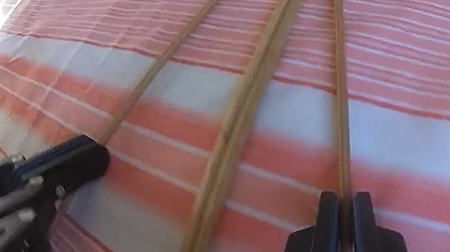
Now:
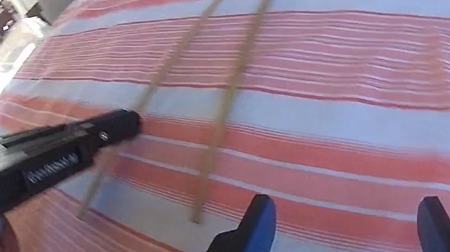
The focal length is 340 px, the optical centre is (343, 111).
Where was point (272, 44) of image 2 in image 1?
[330, 22]
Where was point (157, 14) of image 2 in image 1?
out of view
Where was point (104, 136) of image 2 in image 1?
moved
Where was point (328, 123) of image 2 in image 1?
[421, 150]
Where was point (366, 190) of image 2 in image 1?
out of view
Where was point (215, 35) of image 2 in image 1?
out of view
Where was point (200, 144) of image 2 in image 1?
[234, 160]
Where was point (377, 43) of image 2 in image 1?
out of view
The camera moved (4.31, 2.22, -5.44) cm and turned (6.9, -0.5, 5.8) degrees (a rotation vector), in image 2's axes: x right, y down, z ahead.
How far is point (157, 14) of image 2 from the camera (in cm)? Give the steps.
Match in image 1: out of view, so can't triangulate
Depth ~ 30.4 cm
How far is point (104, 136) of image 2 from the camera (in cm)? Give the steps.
Match in image 1: it moved, so can't triangulate
Depth ~ 16.9 cm
